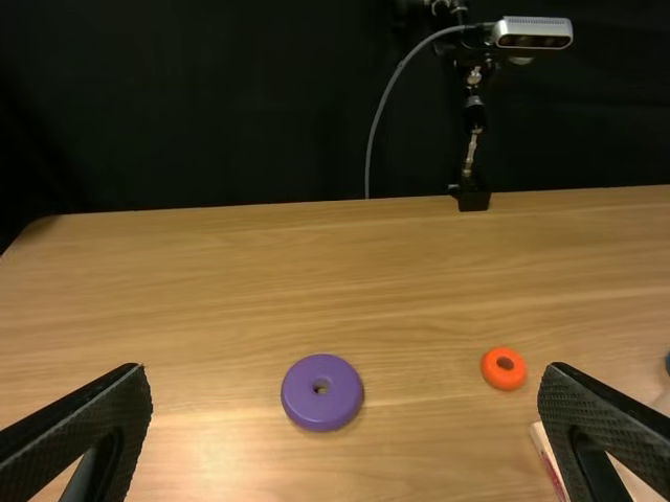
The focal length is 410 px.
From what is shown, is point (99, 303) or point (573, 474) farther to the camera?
point (99, 303)

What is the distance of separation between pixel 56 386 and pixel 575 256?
0.64m

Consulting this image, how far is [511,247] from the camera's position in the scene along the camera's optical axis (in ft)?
1.88

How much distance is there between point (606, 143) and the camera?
0.75 m

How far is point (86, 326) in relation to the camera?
0.47 metres

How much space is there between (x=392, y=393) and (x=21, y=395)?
36.5cm

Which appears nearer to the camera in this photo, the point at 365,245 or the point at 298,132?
the point at 365,245

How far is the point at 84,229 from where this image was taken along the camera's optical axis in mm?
602

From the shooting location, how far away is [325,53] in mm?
618

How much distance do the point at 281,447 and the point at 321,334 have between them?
130 millimetres

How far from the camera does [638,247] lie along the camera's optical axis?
22.51 inches

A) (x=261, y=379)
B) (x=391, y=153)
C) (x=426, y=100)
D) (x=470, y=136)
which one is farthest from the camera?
(x=391, y=153)

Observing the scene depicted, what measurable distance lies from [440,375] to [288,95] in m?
0.48

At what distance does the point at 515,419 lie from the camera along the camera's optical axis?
0.38 meters

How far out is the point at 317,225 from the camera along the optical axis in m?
0.61

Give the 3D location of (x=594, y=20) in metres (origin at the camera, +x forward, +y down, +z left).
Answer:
(0.631, -0.356, -0.397)

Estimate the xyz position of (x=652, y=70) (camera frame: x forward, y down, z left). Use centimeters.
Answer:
(67.8, -29.9, -52.5)

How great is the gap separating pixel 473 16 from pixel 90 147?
0.65 metres

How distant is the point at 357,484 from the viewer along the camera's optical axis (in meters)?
0.34

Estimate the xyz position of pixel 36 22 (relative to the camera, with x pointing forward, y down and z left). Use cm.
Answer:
(55.9, -31.2, 41.6)

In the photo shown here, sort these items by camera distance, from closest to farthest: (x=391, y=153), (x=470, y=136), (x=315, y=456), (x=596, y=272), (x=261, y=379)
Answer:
(x=315, y=456), (x=261, y=379), (x=596, y=272), (x=470, y=136), (x=391, y=153)

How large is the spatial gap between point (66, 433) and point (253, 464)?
332mm

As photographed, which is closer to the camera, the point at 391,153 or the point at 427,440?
the point at 427,440
